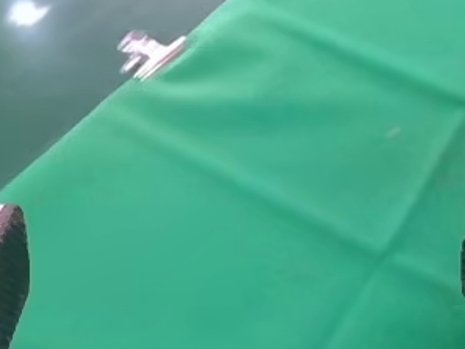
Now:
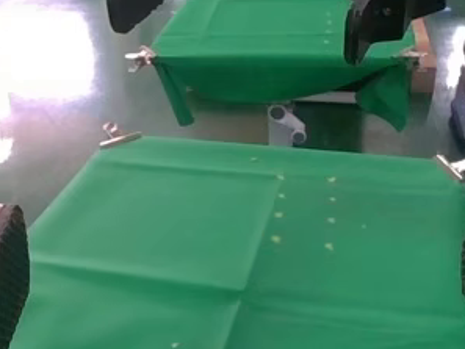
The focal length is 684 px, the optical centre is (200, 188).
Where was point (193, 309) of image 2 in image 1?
[416, 103]
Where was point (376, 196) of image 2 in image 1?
out of view
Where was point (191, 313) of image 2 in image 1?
[414, 107]
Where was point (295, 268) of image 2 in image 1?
out of view
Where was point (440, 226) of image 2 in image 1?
out of view
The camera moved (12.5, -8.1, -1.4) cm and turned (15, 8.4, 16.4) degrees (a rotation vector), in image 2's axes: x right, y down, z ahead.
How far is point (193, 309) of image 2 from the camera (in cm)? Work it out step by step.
Match in image 1: (416, 103)
Lens distortion: small
With the camera's turn undone = (416, 103) rotated by (-15, -8.4, -16.4) degrees = (303, 239)
Shift in x = 303 - 193 = 110 px
Pixels from centre = 303 - 200 = 103 px
Depth = (focal length · move right - pixels from centre · move ahead) / shift = (684 · 12.5 - 103 · (-1.4)) / 110 = (8550 - (-144.2)) / 110 = 8694.2 / 110 = 79.0 cm
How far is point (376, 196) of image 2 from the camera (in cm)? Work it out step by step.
Match in image 1: out of view, so can't triangulate
Estimated depth ≈ 96.1 cm
